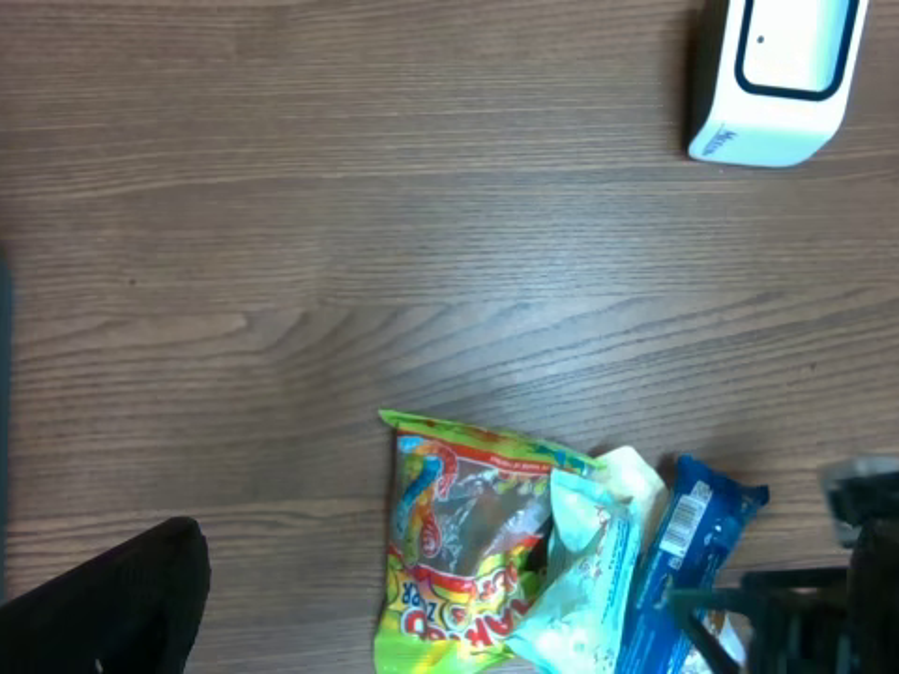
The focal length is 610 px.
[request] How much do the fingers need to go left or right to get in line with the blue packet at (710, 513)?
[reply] Probably 11.5 centimeters right.
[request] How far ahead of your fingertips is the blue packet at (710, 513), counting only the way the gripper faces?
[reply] Approximately 21.3 centimeters.
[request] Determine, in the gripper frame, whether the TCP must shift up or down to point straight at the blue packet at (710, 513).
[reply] It's down in the gripper's frame.
